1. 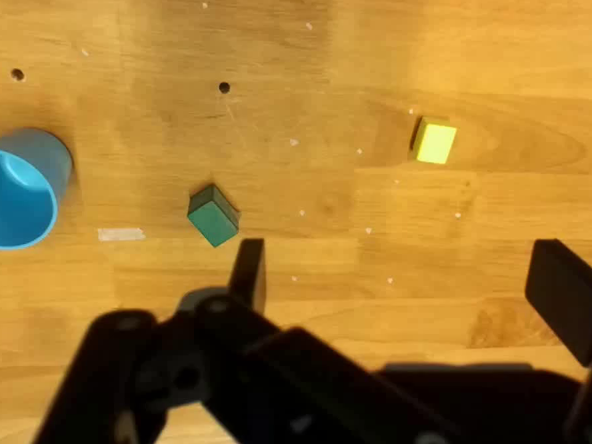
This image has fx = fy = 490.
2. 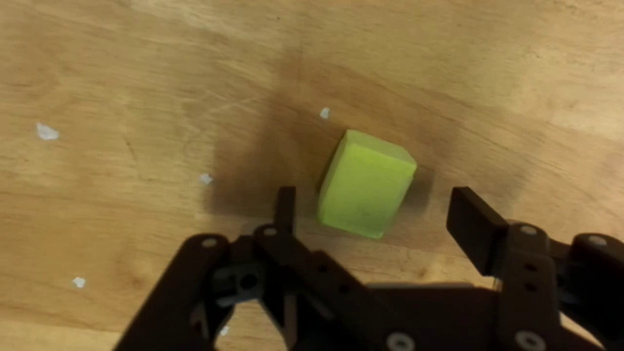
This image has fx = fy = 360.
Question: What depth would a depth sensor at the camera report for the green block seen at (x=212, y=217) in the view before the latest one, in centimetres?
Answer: about 42.0 cm

